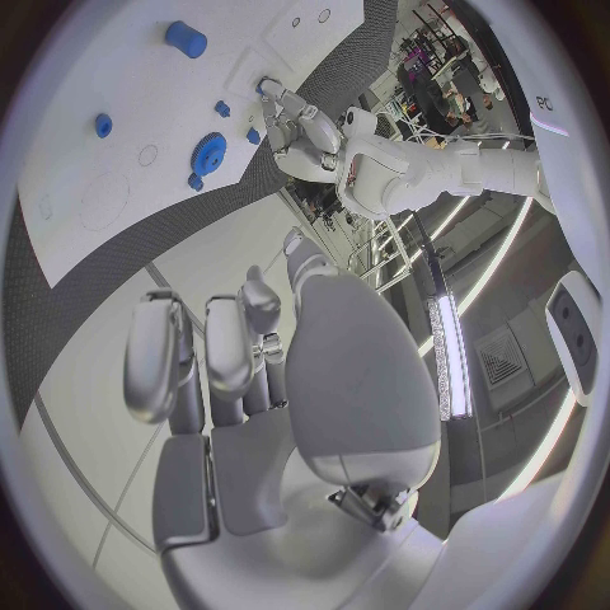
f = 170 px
> Which is the far one, the spot at <322, 191> or the spot at <183, 272>?
The spot at <322, 191>
> Which is the far one, the spot at <158, 431> or the blue disc @ <209, 155>?
The spot at <158, 431>
> Which is the far one, the spot at <192, 167> or the spot at <248, 158>?
The spot at <248, 158>
> Which is the far one, the spot at <186, 159> or the spot at <177, 137>?
The spot at <186, 159>
> What is the Euclidean distance between the spot at <186, 159> and the blue disc @ <209, 155>?
3.5 centimetres
